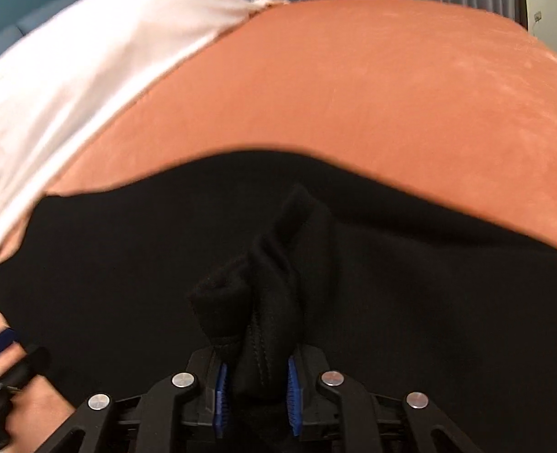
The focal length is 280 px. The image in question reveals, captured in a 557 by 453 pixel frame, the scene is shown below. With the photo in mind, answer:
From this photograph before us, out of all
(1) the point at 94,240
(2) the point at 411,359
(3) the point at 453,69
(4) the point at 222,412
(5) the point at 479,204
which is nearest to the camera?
(4) the point at 222,412

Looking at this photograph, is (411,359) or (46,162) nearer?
(411,359)

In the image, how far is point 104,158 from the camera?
0.41 m

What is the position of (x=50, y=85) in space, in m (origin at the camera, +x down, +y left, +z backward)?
(-0.361, 0.534, -0.448)

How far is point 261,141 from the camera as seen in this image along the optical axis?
0.30 metres

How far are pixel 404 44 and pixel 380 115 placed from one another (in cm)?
29.9

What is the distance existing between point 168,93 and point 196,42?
13.84 inches

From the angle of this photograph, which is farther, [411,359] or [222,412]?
[411,359]

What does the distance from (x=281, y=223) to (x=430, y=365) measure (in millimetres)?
116

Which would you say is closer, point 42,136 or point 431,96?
point 431,96

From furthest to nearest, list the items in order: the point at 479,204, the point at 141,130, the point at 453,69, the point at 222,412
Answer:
the point at 141,130
the point at 453,69
the point at 479,204
the point at 222,412

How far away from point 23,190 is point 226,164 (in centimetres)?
52.4

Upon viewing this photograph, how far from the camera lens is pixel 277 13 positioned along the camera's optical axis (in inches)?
34.86

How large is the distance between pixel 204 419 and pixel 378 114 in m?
0.31

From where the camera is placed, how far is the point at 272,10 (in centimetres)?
97.8

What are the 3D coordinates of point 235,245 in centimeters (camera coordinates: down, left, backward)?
(1.3, 2.9, -19.2)

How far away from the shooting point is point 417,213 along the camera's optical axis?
17.0cm

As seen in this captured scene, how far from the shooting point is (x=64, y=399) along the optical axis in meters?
0.15

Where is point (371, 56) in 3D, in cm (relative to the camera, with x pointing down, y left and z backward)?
(-28.6, -15.9, -39.3)

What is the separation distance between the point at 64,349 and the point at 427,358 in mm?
264

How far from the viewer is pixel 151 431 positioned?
50 mm

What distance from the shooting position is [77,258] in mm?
234

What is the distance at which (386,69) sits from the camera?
0.35 meters
